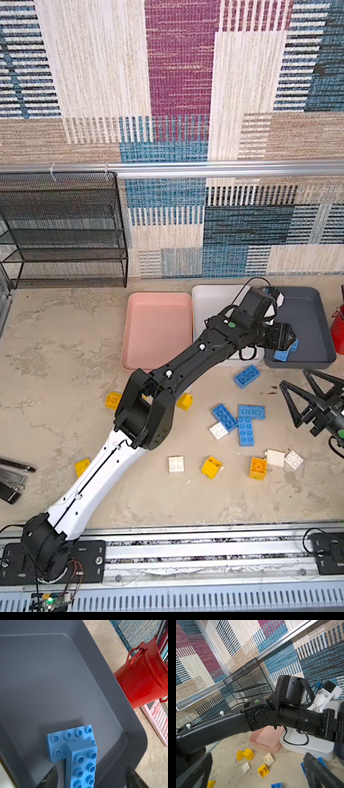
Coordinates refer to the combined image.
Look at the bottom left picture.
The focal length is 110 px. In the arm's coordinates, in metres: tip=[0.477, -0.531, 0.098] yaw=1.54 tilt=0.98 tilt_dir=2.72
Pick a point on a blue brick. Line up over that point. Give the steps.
Blue brick: at (82, 774)
Where the gripper would land: (77, 768)
Offset right in the picture ≈ 0.005 m
Offset up in the picture ≈ -0.005 m
Picture right, in the arm's axes = (cos(yaw), sin(yaw)) = (cos(1.54), sin(1.54)) = (0.031, 1.000)
Picture up, in the arm's axes = (-sin(yaw), cos(yaw)) = (-1.000, 0.031)
Move = offset right × picture right + offset up × picture up = 0.005 × (0.031, 1.000) + (-0.005) × (-1.000, 0.031) = (0.005, 0.005) m
New position = tip + move = (0.477, -0.531) + (0.005, 0.005) = (0.482, -0.526) m
Distance to move = √(0.005² + 0.005²) = 0.007 m
Lined up already (within 0.02 m)? 0.007 < 0.02, so yes
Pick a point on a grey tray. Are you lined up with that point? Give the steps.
Grey tray: at (27, 683)
Where the gripper would land: (77, 768)
Offset right in the picture ≈ -0.067 m
Offset up in the picture ≈ 0.104 m
Picture right, in the arm's axes = (cos(yaw), sin(yaw)) = (cos(1.54), sin(1.54)) = (0.031, 1.000)
Picture up, in the arm's axes = (-sin(yaw), cos(yaw)) = (-1.000, 0.031)
Move = offset right × picture right + offset up × picture up = -0.067 × (0.031, 1.000) + 0.104 × (-1.000, 0.031) = (-0.106, -0.064) m
New position = tip + move = (0.477, -0.531) + (-0.106, -0.064) = (0.371, -0.595) m
Distance to move = √((-0.106)² + (-0.064)²) = 0.124 m
Lined up (within 0.02 m)? 0.124 ≥ 0.02, so no
